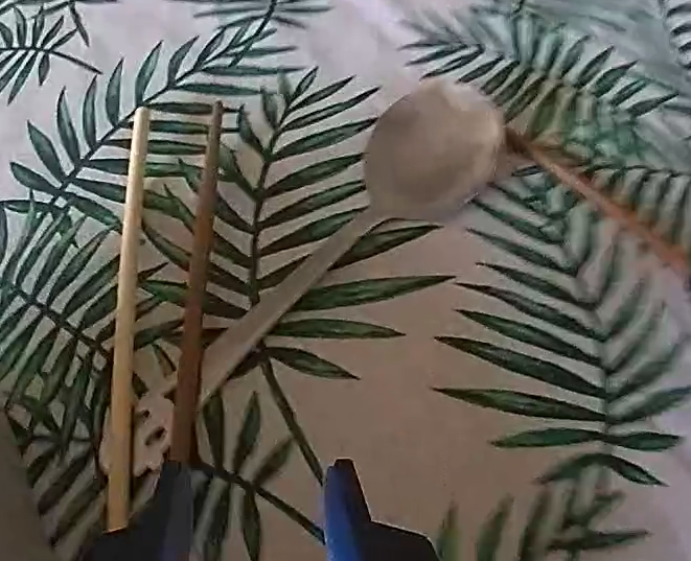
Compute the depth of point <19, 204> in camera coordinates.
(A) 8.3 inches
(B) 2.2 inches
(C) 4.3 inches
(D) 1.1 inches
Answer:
A
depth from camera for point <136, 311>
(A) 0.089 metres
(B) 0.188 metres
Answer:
B
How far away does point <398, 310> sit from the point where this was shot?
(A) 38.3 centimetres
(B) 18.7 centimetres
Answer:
B
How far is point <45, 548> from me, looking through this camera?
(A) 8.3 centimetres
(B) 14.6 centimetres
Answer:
B
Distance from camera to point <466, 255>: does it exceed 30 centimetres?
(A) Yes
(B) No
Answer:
B
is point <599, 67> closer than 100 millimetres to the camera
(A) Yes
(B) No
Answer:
B
